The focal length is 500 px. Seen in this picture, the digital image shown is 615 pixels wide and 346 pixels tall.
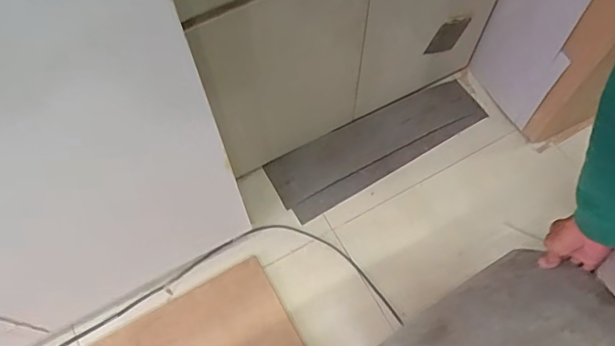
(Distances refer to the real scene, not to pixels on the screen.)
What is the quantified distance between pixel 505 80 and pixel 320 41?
562 mm

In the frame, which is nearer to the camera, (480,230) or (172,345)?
(172,345)

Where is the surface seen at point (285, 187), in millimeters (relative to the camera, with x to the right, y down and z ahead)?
(-52, 35, 1193)

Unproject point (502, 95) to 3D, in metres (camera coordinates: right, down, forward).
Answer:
(0.503, -0.200, 1.284)

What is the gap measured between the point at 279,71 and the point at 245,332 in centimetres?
53.9

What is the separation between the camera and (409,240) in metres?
1.152

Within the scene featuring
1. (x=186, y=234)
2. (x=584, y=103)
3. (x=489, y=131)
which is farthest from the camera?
(x=489, y=131)

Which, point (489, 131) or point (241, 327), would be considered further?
point (489, 131)

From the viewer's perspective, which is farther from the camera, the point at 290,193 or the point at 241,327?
the point at 290,193

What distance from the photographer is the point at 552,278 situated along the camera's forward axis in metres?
0.785

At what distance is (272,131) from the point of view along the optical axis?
113.9 centimetres

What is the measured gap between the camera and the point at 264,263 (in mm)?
1127

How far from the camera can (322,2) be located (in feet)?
2.749

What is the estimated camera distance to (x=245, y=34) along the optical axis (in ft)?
2.667

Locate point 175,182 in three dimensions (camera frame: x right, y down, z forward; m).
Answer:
(-0.211, 0.015, 0.795)

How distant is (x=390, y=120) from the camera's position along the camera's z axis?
127.8cm

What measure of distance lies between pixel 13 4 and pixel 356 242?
2.768 ft

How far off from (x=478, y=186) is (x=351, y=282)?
396mm

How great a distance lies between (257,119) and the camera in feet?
3.538

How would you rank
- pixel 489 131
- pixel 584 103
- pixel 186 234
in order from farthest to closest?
pixel 489 131 → pixel 584 103 → pixel 186 234

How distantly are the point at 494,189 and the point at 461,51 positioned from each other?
0.351 meters

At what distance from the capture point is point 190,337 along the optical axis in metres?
1.033

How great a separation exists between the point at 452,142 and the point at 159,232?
2.492ft
